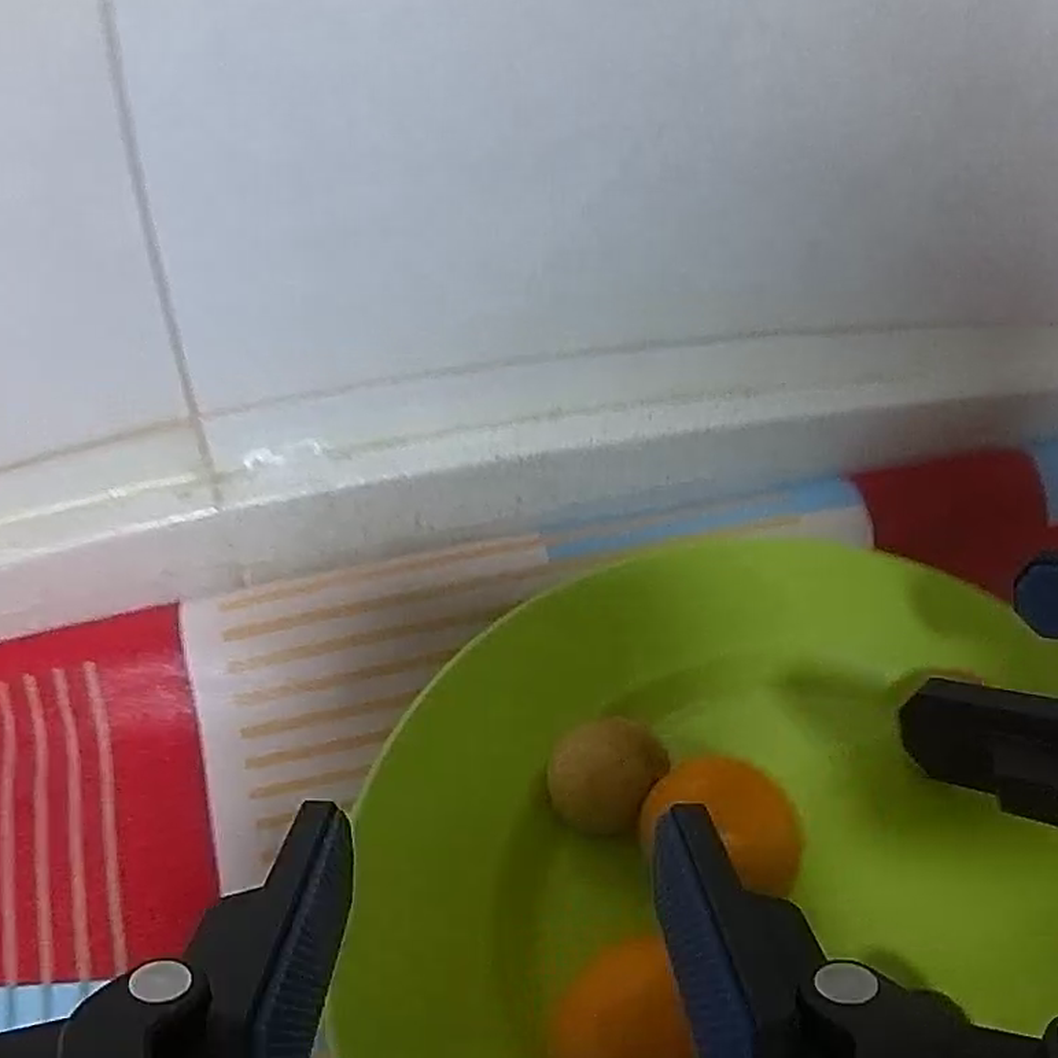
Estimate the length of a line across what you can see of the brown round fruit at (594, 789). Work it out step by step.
True size ~ 2.7 cm
Endpoints: (574, 829), (630, 720)
Size in the image = sqrt((630 - 574)**2 + (829 - 720)**2) = 123 px
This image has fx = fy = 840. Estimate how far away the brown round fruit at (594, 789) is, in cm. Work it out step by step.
Depth = focal length * true size / size in the image = 840 * 2.7 / 123 = 18.4 cm
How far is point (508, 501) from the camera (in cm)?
22.7
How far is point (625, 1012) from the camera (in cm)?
13.6
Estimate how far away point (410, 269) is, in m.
0.186
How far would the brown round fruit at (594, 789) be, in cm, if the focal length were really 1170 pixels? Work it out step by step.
Depth = focal length * true size / size in the image = 1170 * 2.7 / 123 = 25.7 cm
